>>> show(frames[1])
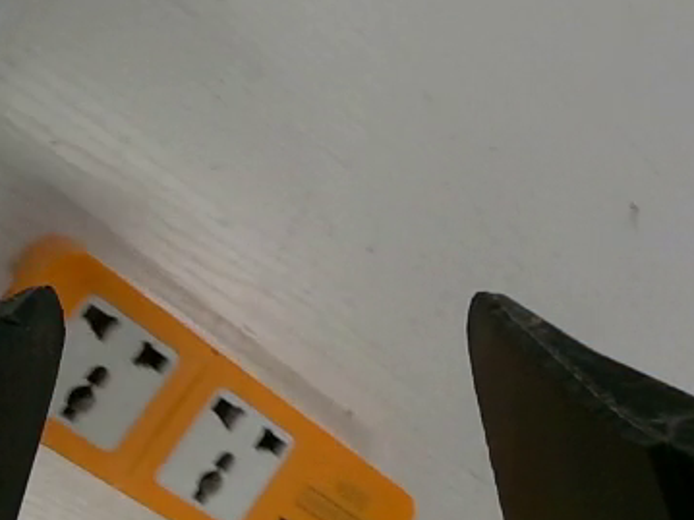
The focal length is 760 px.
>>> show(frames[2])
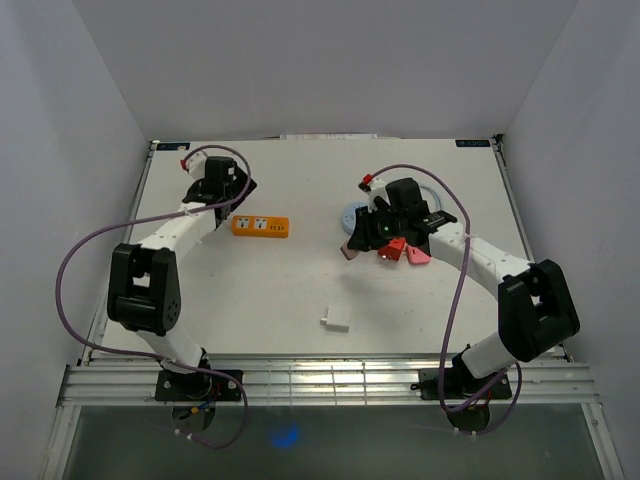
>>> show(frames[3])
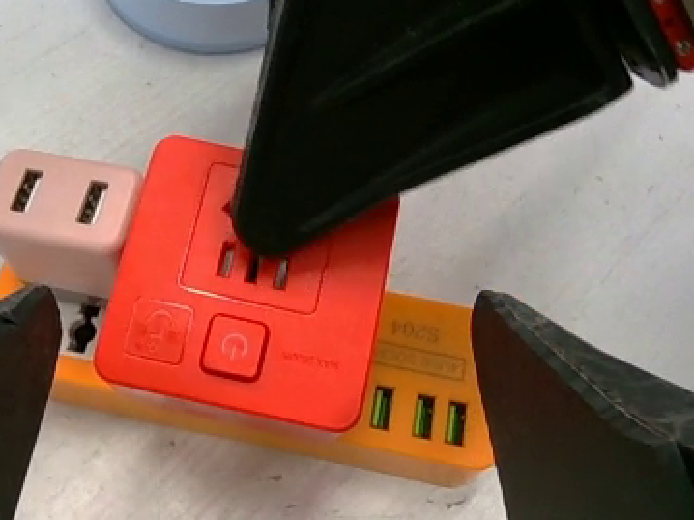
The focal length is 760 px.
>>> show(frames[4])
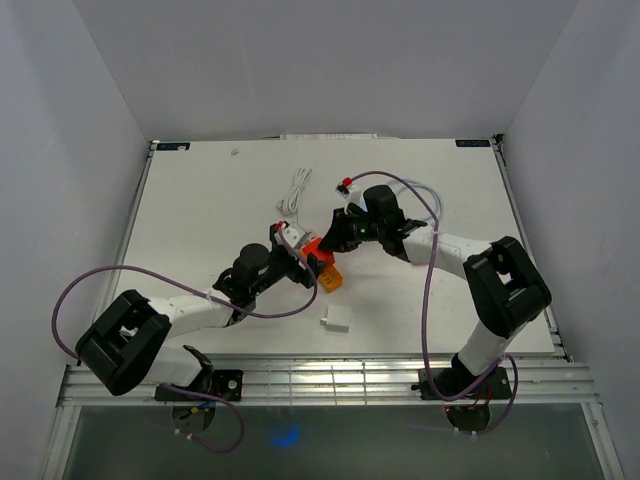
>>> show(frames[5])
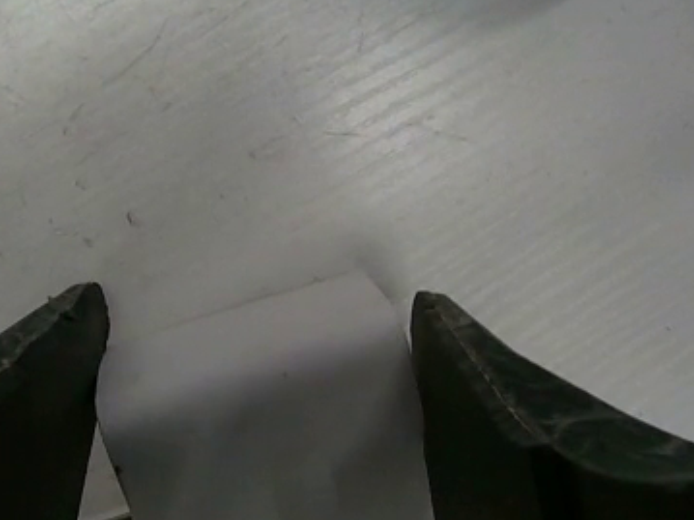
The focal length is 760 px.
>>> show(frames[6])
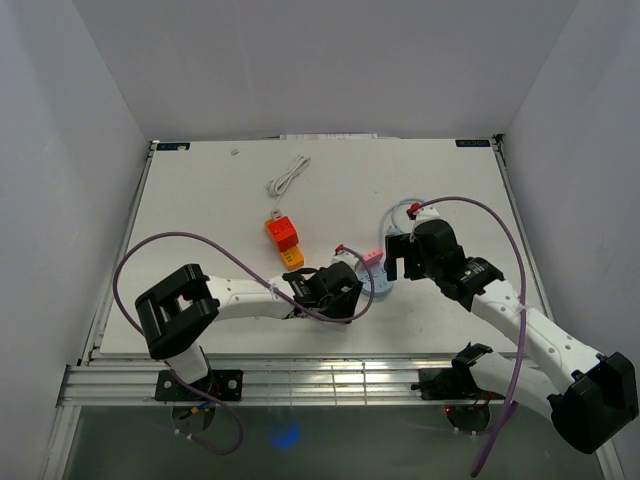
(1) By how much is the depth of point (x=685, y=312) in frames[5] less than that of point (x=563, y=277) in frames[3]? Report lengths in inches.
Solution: 3.7 in
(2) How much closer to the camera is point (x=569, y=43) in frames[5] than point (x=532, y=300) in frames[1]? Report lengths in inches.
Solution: 6.8 in
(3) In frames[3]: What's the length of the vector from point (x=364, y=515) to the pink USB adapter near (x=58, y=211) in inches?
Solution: 5.2 in
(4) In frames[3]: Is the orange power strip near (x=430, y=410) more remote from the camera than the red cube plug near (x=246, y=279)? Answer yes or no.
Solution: yes
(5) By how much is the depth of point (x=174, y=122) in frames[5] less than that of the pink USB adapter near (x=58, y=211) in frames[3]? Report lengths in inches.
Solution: 1.7 in
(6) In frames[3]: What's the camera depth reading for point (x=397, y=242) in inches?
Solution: 11.0 in
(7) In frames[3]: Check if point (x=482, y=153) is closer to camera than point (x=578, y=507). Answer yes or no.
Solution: no
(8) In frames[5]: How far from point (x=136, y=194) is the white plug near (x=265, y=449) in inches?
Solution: 2.1 in
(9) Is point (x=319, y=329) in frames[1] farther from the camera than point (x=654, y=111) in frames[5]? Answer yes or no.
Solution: yes
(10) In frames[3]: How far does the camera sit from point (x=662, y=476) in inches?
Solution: 3.0 in
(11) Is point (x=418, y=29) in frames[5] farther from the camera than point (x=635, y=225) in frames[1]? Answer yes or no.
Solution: no
